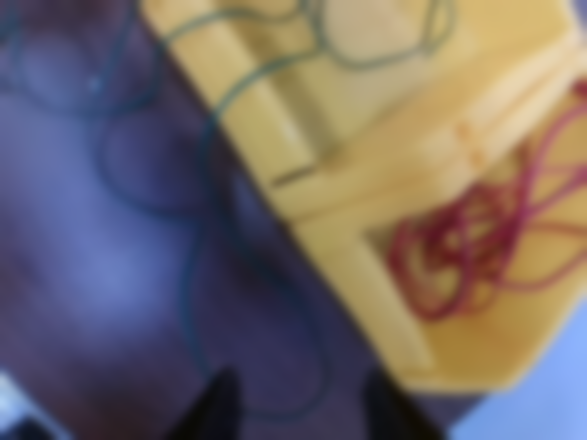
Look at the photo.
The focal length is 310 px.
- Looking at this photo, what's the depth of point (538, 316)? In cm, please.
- 12.2 cm
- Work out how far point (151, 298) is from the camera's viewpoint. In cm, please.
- 14.4 cm
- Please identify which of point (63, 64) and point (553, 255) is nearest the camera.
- Point (63, 64)
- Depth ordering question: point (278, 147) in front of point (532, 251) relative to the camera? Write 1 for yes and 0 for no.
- 1
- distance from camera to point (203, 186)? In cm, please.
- 14.2 cm
